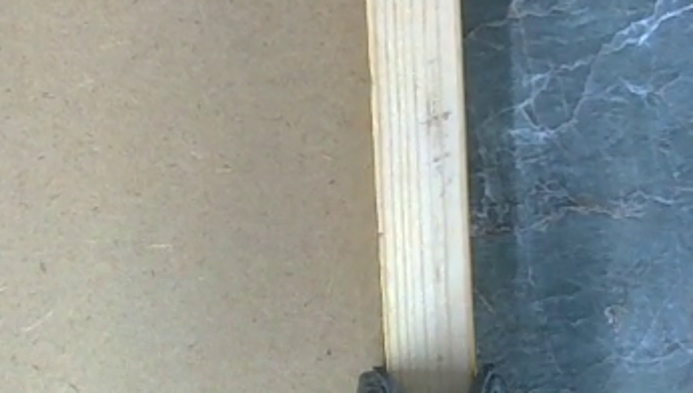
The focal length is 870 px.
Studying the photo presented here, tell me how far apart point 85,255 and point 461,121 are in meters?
0.08

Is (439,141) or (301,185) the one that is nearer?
(439,141)

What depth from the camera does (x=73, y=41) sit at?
0.560 feet

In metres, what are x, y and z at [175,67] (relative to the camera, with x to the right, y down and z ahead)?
(-0.031, -0.023, 0.168)

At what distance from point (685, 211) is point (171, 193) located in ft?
0.31

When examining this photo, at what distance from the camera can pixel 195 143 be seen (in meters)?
0.17

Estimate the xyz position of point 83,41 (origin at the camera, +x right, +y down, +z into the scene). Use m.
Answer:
(-0.048, -0.028, 0.170)

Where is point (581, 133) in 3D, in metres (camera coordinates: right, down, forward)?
(0.043, -0.012, 0.157)

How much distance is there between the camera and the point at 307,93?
164mm

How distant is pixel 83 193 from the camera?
0.560 feet

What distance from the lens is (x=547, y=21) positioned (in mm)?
158

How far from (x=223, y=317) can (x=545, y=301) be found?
0.06 metres

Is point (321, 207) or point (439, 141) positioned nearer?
point (439, 141)

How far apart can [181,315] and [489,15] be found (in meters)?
0.08

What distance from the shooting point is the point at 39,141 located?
0.17 m

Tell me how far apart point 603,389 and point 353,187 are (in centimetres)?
6.1

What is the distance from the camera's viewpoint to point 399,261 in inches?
5.46

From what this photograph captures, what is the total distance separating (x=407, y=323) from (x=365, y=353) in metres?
0.03

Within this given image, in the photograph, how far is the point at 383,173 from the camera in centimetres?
14.1

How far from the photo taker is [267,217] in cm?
16.6
